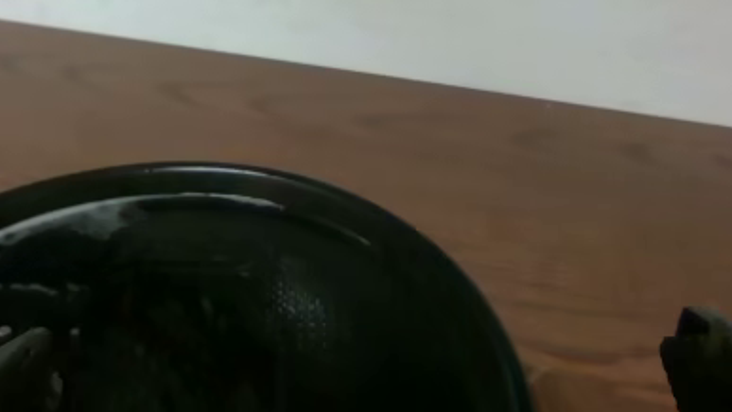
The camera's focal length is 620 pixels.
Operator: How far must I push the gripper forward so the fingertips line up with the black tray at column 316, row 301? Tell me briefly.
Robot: Approx. 19.8 cm.
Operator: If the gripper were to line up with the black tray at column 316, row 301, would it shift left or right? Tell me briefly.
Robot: Left, that's it.
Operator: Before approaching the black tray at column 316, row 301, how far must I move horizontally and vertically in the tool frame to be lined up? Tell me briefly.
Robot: Shift 1.9 cm left and 14.6 cm down.
